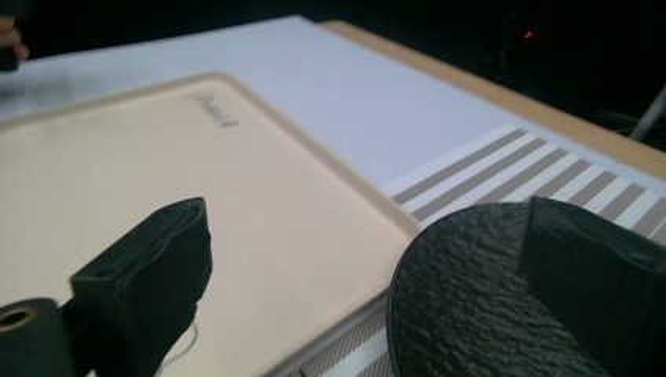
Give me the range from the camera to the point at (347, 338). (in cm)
19.7 cm
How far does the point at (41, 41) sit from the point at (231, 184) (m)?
0.518 m
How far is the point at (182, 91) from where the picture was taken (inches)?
16.7 in
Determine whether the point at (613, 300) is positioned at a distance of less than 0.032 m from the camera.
no
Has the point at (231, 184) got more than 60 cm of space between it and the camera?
no
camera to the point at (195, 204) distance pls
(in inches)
3.2 in
